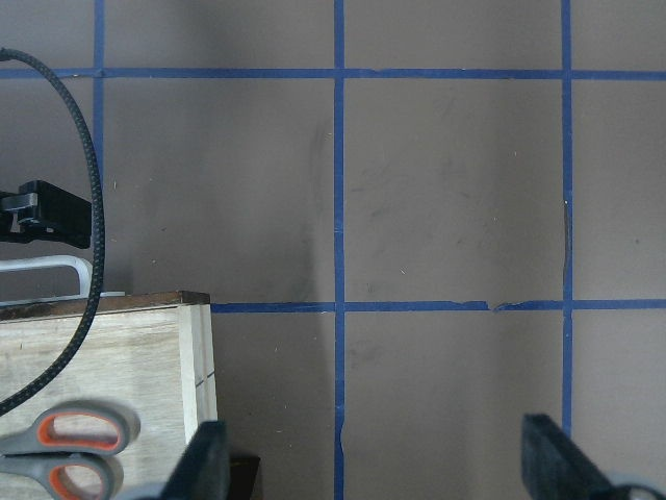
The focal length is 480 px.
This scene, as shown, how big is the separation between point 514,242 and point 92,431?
0.42m

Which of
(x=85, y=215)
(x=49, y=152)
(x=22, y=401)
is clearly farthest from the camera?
(x=49, y=152)

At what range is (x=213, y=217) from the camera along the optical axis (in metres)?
0.49

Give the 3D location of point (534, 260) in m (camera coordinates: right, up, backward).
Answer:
(0.208, -0.010, -0.503)

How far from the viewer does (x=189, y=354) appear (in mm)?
336

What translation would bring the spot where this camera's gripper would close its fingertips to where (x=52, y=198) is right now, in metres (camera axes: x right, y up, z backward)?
(-0.205, 0.094, -0.170)

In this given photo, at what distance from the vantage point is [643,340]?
50.8 centimetres

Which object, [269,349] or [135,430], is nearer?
[135,430]

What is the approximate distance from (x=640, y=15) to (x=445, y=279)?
0.34m

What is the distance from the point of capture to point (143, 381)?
0.38 metres

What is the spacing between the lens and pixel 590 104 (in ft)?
1.65

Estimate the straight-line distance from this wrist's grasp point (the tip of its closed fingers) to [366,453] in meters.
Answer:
0.37

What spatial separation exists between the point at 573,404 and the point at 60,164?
1.913 feet

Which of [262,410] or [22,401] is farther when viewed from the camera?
[262,410]

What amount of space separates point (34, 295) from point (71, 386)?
0.16m

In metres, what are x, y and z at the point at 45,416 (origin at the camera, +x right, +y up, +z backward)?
(-0.222, -0.126, -0.369)

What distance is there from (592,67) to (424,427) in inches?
16.28

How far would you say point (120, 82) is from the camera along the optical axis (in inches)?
19.09

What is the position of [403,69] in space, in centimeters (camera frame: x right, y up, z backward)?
(7.1, 18.7, -49.5)

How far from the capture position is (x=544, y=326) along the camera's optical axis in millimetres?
504

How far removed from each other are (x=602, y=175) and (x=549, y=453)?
45.8 cm

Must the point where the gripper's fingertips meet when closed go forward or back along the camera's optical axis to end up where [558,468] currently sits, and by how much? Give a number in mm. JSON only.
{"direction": "back", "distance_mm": 39}

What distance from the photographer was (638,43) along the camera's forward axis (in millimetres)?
502

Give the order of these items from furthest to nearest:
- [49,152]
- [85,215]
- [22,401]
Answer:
[49,152]
[85,215]
[22,401]

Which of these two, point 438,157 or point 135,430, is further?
point 438,157

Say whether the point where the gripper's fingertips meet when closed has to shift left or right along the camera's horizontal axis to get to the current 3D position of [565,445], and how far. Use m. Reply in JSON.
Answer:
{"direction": "right", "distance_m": 0.047}

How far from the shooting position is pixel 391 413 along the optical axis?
50.1 centimetres
